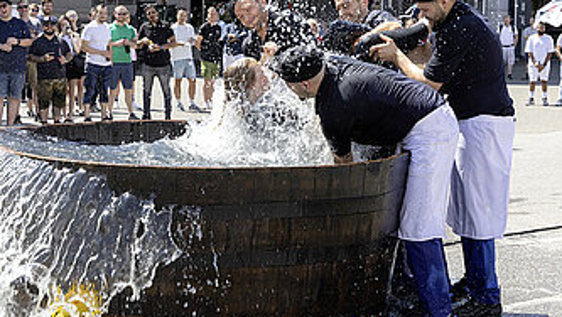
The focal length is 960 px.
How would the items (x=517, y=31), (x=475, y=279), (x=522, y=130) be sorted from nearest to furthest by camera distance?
(x=475, y=279)
(x=522, y=130)
(x=517, y=31)

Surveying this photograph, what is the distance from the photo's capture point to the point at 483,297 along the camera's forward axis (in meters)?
5.24

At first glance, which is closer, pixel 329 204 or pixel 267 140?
pixel 329 204

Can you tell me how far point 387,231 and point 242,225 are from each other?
93 centimetres

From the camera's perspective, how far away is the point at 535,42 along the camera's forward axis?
2009 centimetres

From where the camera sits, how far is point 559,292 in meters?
6.24

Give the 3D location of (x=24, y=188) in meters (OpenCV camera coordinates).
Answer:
(-1.12, 0.13, 4.17)

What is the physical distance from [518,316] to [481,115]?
3.61ft

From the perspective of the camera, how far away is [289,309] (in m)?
4.20

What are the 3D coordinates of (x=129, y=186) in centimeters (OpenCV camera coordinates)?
(-64, 12, 400)

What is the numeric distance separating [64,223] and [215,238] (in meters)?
0.67

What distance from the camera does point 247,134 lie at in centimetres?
611

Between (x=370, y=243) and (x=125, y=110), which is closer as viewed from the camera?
(x=370, y=243)

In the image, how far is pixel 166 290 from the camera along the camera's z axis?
4064mm

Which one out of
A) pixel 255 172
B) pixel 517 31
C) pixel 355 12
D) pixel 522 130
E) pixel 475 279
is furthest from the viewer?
pixel 517 31

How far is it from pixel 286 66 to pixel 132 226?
3.59 ft

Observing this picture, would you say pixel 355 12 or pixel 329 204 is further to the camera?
pixel 355 12

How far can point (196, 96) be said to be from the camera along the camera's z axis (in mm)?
20121

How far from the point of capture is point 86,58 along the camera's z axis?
15899 millimetres

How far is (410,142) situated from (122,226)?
154 cm

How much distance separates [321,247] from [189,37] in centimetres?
1356

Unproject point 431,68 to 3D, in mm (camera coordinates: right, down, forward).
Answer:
(801, -482, 5090)

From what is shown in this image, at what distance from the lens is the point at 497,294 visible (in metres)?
5.25
